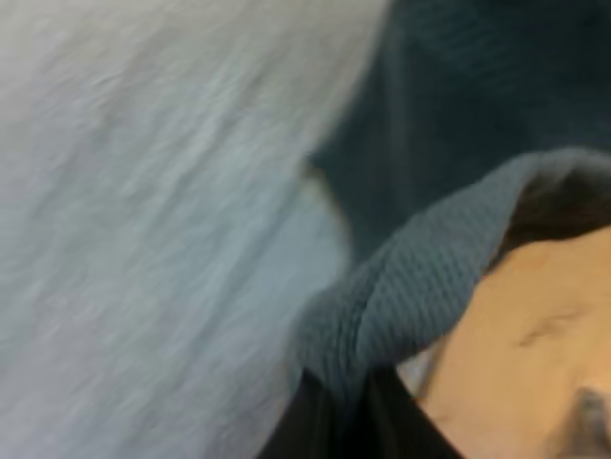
Input: Can you tell how far point (32, 194) is from the camera? Use centimetres.
Output: 42.6 centimeters.
Input: what is distance of point (180, 47) to the camera
Use centimetres.
Output: 48.9 centimeters.
Input: depth of point (69, 207)
Use centimetres.
Output: 42.1 centimeters.
Input: How far from point (74, 388) is point (69, 207)? Use centimetres.
Output: 12.9 centimeters.
Input: Give me the range from the camera to point (48, 262). Use centimetres.
Output: 40.6 centimeters.
Input: Can you estimate how far point (48, 262) is from point (49, 174)? Use centimetres.
Output: 6.9 centimeters.
Input: How far does point (180, 47) sit from point (58, 134)? Use centimetres.
Output: 12.4 centimeters.
